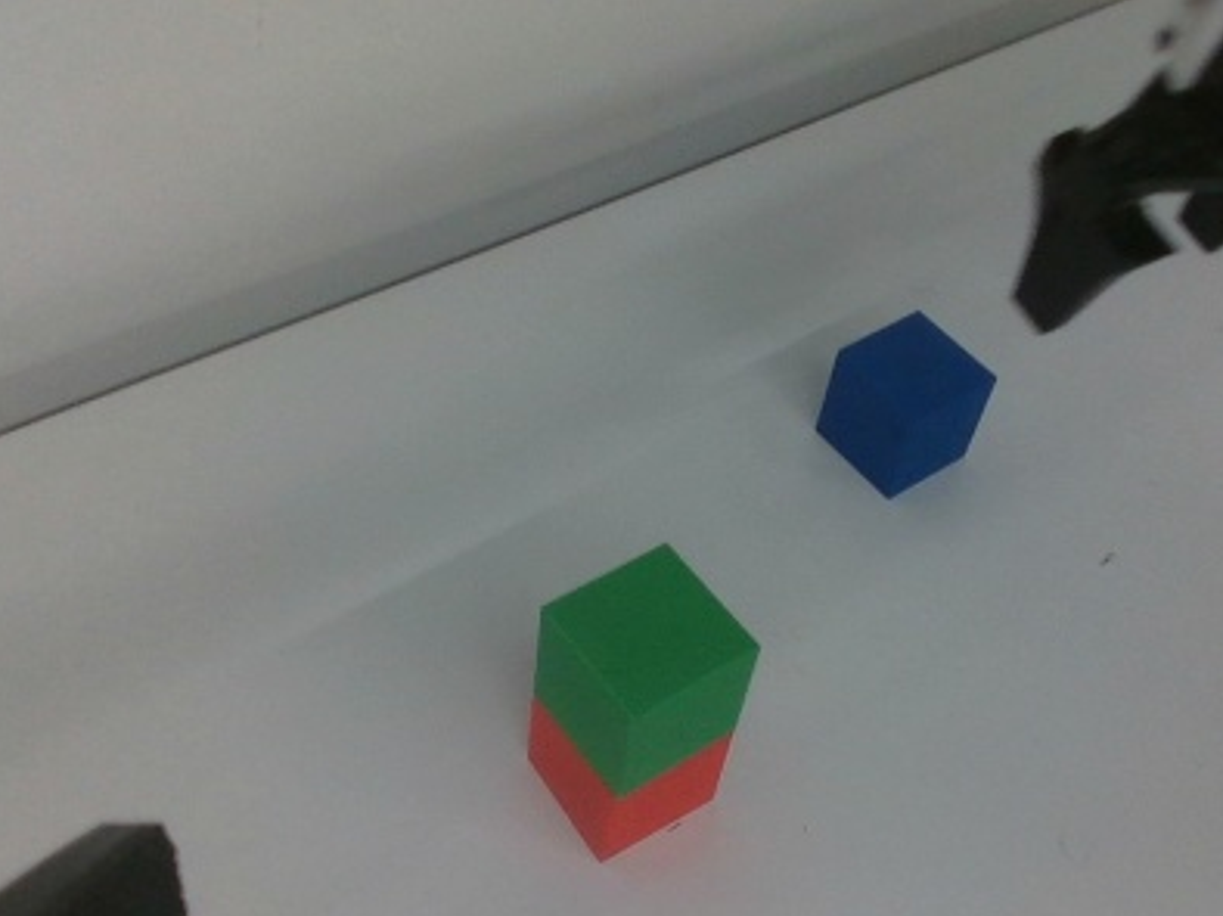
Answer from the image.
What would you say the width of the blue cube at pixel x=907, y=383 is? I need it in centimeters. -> It's about 7.1 cm across.
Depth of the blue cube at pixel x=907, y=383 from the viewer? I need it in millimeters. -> It's 593 mm away.
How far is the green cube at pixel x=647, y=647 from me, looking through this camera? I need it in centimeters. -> Depth: 42.9 cm.
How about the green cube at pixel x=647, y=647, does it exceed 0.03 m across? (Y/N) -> Y
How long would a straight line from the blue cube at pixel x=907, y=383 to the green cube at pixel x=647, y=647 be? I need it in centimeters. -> I get 22.0 cm.
